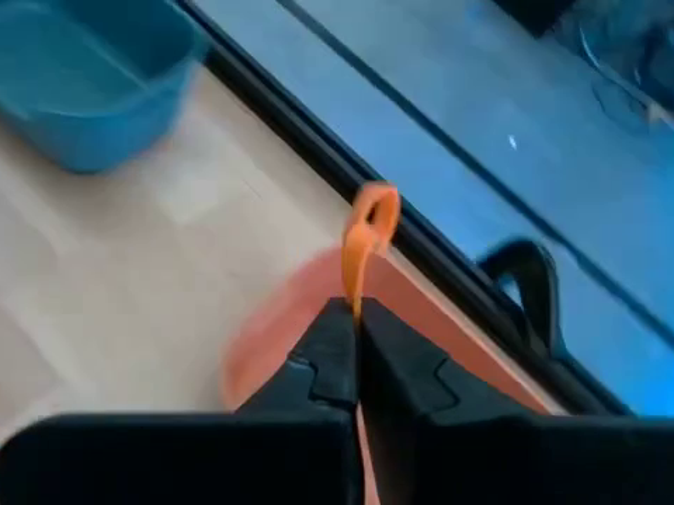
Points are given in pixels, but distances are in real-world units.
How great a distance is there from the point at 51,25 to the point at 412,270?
11.46 inches

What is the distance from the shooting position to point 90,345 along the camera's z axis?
21.1cm

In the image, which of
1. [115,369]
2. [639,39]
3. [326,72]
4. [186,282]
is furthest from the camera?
[639,39]

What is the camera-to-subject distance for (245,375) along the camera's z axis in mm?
224

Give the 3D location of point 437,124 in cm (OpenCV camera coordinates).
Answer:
(37.6, -48.5, 174.4)

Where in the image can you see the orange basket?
(278, 349)

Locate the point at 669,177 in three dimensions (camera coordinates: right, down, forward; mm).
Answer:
(1478, -335, 2116)

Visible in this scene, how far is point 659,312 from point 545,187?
1.887 feet

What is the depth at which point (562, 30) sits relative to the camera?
2422 mm

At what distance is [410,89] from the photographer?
1787mm

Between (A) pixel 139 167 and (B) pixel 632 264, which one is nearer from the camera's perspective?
(A) pixel 139 167

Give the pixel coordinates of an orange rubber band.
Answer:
(371, 230)

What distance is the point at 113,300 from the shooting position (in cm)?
22.5

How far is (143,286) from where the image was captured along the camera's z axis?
23.4cm

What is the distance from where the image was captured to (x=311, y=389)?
2.53 inches

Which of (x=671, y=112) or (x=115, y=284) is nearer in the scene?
(x=115, y=284)

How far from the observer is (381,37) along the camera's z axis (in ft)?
6.229

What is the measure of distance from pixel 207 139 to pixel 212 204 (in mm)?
50

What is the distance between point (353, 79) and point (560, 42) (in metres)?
1.380
